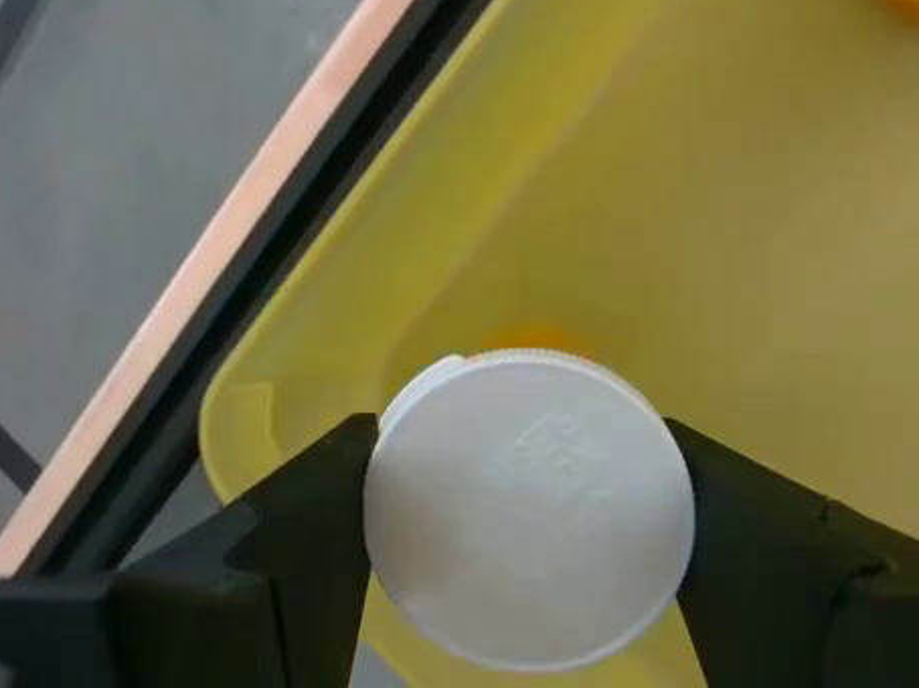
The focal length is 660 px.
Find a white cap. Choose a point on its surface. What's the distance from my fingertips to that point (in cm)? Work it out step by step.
Where the fingertips would meet: at (516, 445), depth ~ 11.0 cm
White cap: at (525, 510), depth ~ 8.6 cm
Ahead = object depth - fingertip depth = 8.6 - 11.0 = -2.4 cm
Right of the fingertips ~ -0.1 cm
Down from the fingertips ~ 0.5 cm
Distance = sqrt(ahead**2 + right**2 + down**2) = sqrt((-2.4)**2 + (-0.1)**2 + 0.5**2) = 2.5 cm
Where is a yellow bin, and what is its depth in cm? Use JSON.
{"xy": [774, 264], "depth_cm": 16.8}
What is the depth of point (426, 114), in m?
0.126
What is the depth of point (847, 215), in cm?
16.2
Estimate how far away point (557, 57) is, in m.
0.160
